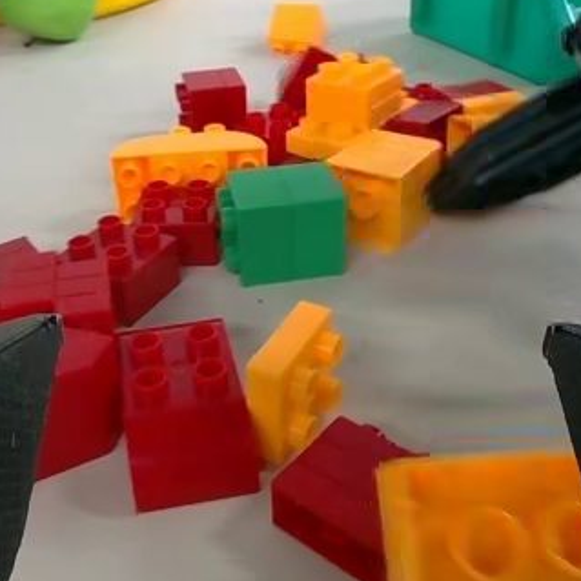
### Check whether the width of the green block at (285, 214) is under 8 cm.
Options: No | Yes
Yes

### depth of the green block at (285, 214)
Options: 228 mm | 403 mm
228 mm

